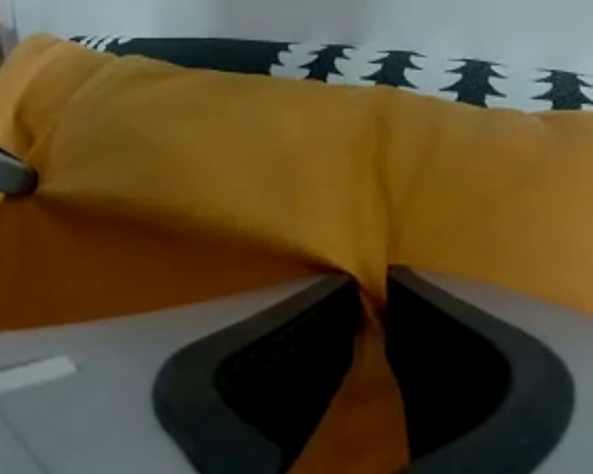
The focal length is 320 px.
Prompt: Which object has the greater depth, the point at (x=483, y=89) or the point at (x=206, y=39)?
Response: point at (x=206, y=39)

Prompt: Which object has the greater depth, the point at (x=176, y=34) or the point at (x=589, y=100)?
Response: point at (x=176, y=34)

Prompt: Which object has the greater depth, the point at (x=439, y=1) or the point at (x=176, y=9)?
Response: point at (x=176, y=9)

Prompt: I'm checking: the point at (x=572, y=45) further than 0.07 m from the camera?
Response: Yes.

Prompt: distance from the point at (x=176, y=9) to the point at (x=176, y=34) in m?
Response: 0.038

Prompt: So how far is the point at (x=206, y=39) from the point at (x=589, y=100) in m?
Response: 0.432

